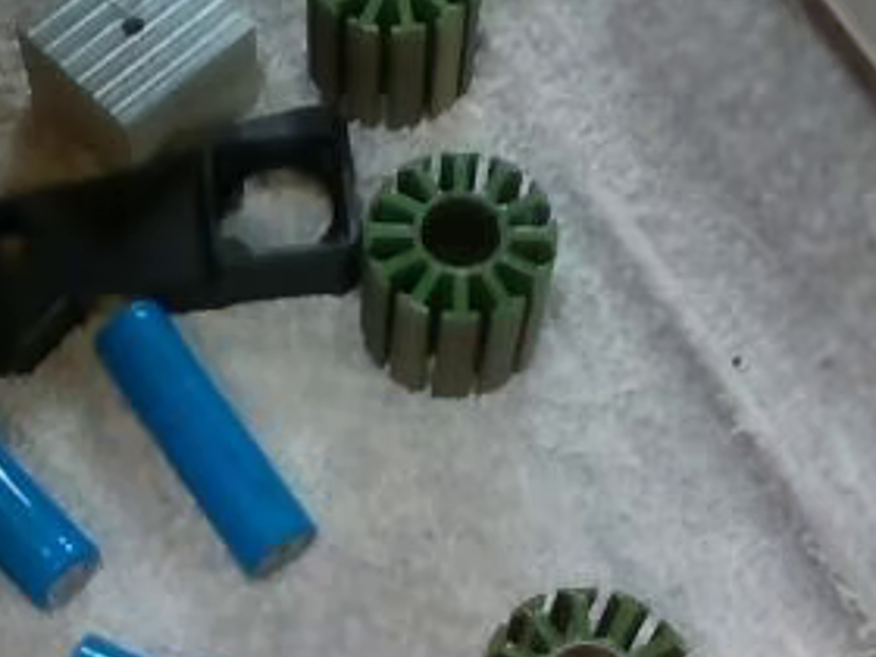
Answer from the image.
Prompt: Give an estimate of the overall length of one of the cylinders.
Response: 6.6 cm

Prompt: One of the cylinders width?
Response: 1.8 cm

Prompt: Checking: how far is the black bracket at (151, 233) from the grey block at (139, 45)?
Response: 4.3 cm

